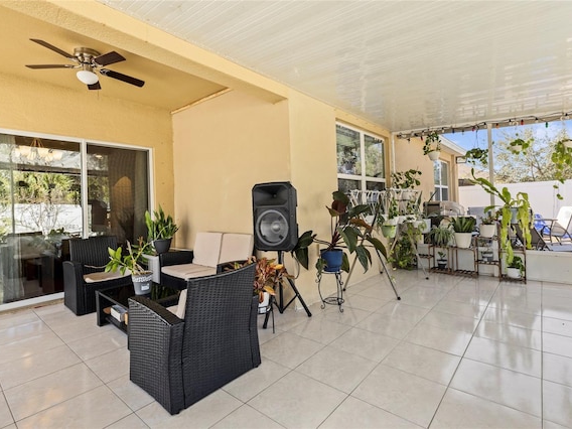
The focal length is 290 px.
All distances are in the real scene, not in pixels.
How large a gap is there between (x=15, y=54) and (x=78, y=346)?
3.00 meters

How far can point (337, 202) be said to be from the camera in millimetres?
3383

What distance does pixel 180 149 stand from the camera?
15.8 ft

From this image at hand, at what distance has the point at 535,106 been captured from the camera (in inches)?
163

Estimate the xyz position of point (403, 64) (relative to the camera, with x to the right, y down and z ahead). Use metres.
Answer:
(1.14, -1.46, 2.89)

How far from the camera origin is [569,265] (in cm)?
417

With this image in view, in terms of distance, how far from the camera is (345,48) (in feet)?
8.38

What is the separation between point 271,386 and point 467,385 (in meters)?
1.29

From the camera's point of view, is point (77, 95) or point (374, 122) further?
point (374, 122)

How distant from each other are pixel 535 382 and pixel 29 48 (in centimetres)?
506

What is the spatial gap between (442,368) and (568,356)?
101 cm

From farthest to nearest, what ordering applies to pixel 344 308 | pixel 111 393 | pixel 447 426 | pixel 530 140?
pixel 530 140 → pixel 344 308 → pixel 111 393 → pixel 447 426

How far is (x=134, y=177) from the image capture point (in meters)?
4.65

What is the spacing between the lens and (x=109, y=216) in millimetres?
4345

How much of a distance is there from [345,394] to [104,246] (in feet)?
11.4

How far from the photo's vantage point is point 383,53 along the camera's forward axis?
2660 millimetres

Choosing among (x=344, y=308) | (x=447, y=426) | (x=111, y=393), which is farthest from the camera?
(x=344, y=308)

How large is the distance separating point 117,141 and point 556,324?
575 cm

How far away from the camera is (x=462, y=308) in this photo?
3.32 metres

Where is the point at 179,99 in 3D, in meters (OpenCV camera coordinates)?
(-1.59, -1.72, 4.34)

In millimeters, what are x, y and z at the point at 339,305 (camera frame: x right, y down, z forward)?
(619, 1053, 3401)

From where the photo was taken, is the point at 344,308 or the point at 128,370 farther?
the point at 344,308
